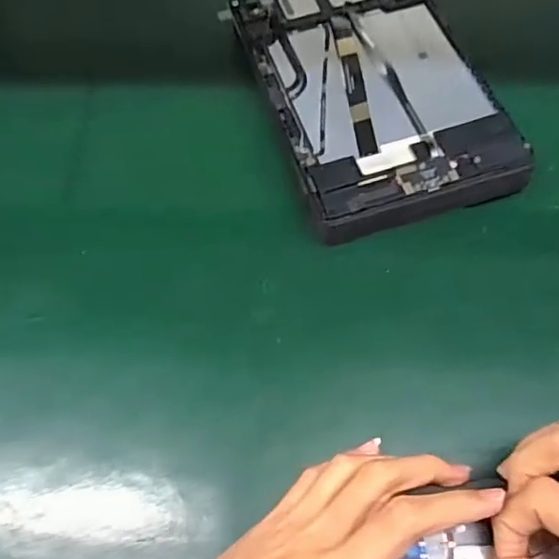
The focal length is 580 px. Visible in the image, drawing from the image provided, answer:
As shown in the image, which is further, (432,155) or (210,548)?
(432,155)

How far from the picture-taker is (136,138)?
524 mm

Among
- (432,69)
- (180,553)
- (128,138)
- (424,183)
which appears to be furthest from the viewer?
(128,138)

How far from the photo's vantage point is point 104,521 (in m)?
0.335

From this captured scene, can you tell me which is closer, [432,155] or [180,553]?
[180,553]

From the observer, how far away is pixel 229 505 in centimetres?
34.6

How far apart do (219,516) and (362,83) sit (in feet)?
1.033

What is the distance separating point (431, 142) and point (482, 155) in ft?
0.115

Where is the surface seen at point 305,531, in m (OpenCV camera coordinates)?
(0.014, 0.124, 0.276)

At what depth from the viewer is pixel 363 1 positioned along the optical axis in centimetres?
48.3

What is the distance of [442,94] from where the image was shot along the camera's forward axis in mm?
428

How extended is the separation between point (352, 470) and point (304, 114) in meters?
0.255

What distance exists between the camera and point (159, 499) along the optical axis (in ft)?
1.115

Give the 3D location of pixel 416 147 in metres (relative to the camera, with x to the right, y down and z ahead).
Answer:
(0.095, -0.088, 0.404)

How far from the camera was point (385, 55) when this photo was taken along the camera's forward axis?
0.453m

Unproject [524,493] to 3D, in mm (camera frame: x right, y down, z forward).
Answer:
(116, 102, 263)

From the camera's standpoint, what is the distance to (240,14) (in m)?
0.492

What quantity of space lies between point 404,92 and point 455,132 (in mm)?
52

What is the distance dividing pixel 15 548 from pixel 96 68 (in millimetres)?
825

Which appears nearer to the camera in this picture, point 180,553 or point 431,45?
point 180,553

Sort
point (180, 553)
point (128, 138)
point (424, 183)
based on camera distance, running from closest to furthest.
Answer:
point (180, 553) → point (424, 183) → point (128, 138)

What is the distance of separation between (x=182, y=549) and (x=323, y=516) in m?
0.095

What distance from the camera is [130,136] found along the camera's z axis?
20.56 inches
